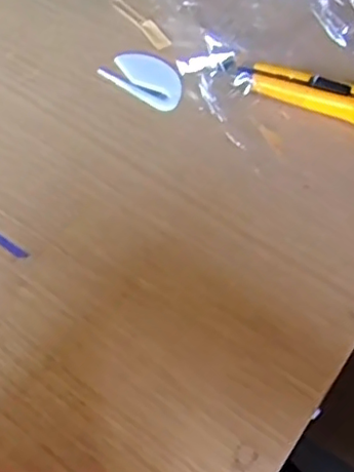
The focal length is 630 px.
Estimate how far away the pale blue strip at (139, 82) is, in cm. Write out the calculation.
Edge pixels: (115, 56), (181, 97)
Physical size: about 6.3 cm
Size in the image = sqrt((181 - 115)^2 + (97 - 56)^2) = 78 px
Depth = focal length * physical size / size in the image = 630 * 6.3 / 78 = 50.9 cm
